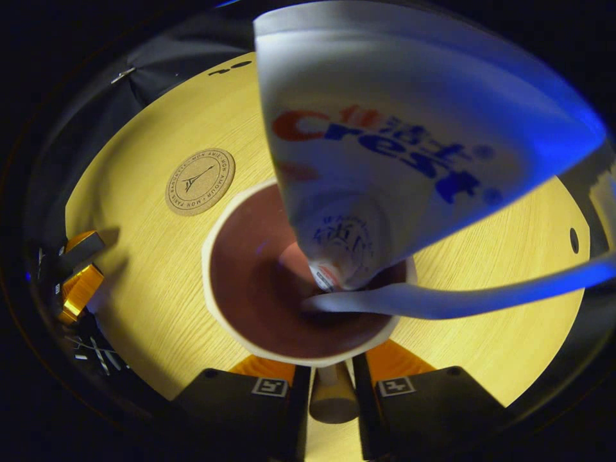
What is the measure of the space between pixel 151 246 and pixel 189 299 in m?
0.090

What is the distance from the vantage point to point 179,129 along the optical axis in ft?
0.814

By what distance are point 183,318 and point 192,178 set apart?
17.4cm

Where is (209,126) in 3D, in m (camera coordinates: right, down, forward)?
(-0.146, -0.171, 0.238)

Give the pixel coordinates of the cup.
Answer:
[219, 257]

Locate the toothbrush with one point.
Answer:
(483,298)

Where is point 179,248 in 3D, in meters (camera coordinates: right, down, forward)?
(-0.134, 0.019, 0.185)

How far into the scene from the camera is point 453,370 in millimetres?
50

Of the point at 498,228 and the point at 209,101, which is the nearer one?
the point at 498,228

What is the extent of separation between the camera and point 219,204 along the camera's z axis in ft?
0.639

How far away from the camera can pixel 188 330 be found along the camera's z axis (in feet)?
0.523

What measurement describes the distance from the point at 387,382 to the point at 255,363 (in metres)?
0.063

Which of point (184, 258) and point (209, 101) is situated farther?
point (209, 101)

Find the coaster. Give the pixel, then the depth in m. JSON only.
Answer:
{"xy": [200, 181], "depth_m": 0.206}

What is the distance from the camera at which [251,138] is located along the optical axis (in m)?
0.218

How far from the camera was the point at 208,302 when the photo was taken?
71 mm

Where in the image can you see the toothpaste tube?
[405, 128]

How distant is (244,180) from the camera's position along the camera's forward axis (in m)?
0.200

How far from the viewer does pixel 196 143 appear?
22.9cm

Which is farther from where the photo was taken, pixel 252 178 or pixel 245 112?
pixel 245 112

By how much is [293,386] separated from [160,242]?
0.213 meters
